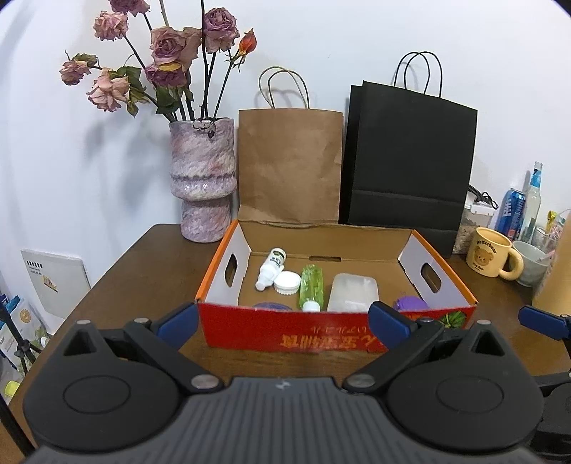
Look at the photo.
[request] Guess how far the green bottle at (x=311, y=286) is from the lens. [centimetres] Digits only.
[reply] 36.1
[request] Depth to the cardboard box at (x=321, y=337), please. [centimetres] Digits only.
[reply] 27.0
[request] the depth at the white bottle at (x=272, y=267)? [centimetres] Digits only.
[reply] 40.3
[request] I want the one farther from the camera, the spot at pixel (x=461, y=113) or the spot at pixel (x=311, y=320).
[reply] spot at pixel (x=461, y=113)
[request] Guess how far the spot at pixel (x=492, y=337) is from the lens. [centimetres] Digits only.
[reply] 7.2
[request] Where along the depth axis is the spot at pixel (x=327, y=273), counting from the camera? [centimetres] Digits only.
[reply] 44.4
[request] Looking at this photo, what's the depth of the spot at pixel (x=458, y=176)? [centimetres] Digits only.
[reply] 43.7
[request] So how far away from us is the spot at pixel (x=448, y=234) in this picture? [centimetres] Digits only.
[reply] 48.8
